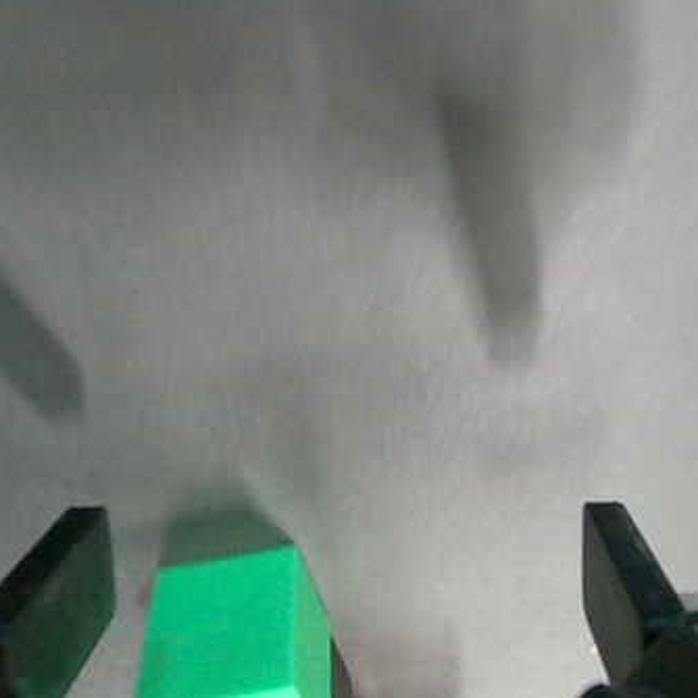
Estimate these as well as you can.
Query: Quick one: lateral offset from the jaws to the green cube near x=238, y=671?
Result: Left: 2.4 cm.
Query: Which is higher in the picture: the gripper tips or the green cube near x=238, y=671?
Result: The gripper tips.
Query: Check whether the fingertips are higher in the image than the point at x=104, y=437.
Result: No.
